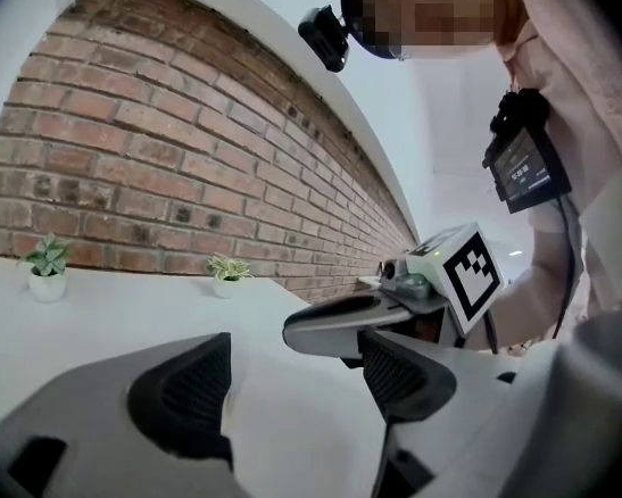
the spot at pixel <289, 365> distance from viewpoint ... 22.1 cm
the spot at pixel <179, 229> distance from viewpoint ... 32.7 cm
the spot at pixel <192, 206> distance from viewpoint ... 33.9 cm
the spot at pixel <411, 255> distance from viewpoint ... 15.7 cm
the spot at pixel <143, 204> distance from viewpoint ... 25.6 cm
the spot at pixel <220, 202> distance from viewpoint ... 39.0 cm
measured distance the spot at pixel <222, 301> to the spot at pixel <179, 229> ... 19.5 cm
